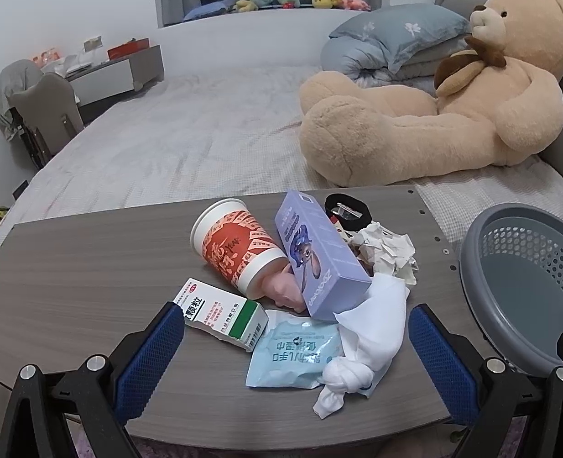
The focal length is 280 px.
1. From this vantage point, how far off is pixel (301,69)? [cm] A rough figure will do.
approx. 145 cm
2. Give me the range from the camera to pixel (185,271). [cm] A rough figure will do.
approx. 30 cm
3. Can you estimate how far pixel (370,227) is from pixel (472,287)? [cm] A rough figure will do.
approx. 13 cm
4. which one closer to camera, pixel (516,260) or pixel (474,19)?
pixel (516,260)
